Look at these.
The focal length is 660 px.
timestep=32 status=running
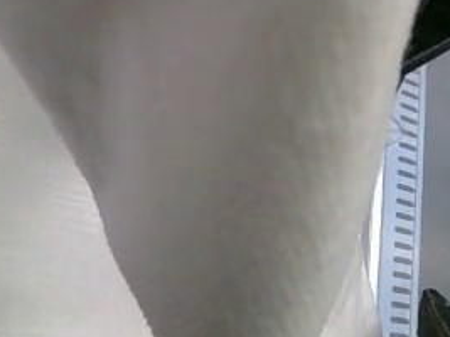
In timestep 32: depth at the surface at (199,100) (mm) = 50
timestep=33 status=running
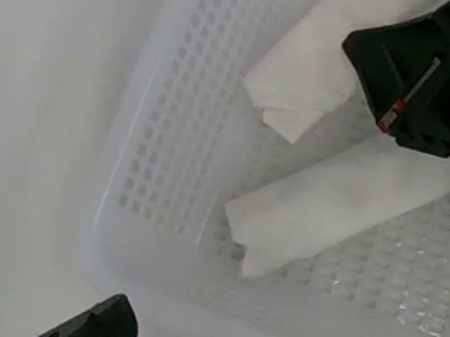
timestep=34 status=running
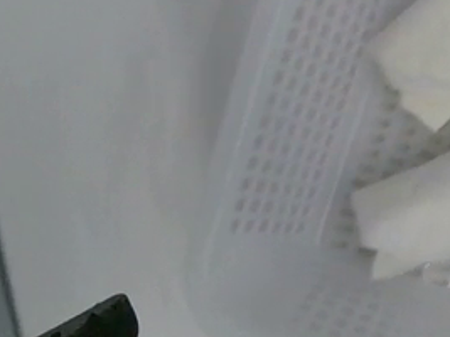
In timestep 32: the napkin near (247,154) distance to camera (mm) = 52
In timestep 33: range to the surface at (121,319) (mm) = 145
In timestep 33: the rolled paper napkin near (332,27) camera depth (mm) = 412
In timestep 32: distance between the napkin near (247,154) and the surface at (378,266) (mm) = 423
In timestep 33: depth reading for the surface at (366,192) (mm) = 414
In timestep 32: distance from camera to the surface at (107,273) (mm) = 369
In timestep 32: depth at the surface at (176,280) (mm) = 64
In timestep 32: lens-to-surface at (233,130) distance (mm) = 51
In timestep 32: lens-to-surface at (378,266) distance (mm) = 456
